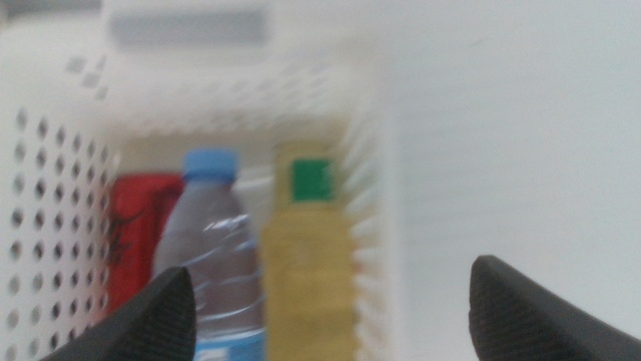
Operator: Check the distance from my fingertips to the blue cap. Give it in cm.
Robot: 14.7 cm.
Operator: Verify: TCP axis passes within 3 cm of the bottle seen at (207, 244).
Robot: No.
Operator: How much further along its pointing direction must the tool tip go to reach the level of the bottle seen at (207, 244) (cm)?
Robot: 10.3 cm.
